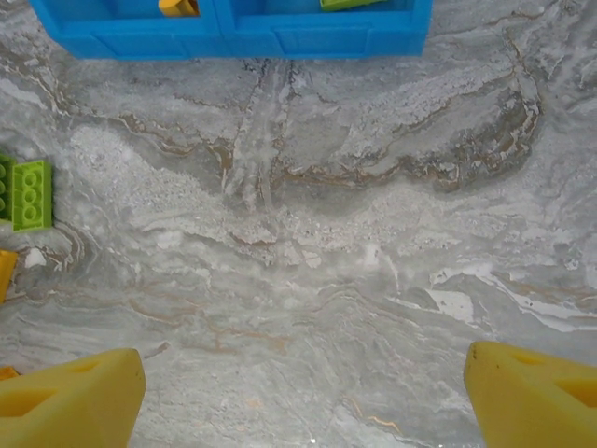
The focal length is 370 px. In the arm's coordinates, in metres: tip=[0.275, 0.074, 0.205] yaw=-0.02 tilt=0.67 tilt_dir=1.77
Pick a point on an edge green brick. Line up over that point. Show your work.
Edge green brick: at (28, 195)
Where the gripper would land: (347, 322)
Offset right in the picture: about -0.285 m
Offset up in the picture: about 0.116 m
Picture right, in the arm's axes = (cos(yaw), sin(yaw)) = (cos(-0.02), sin(-0.02)) = (1.000, -0.020)
Picture up, in the arm's axes = (-sin(yaw), cos(yaw)) = (0.020, 1.000)
Move = offset right * picture right + offset up * picture up = -0.285 * (1.000, -0.020) + 0.116 * (0.020, 1.000) = (-0.283, 0.122) m
Goal = tip + move = (0.275, 0.074) + (-0.283, 0.122) = (-0.008, 0.196) m
Distance to move = sqrt((-0.283)^2 + 0.122^2) = 0.308 m
Already lined up (within 0.02 m)? 0.308 >= 0.02, so no
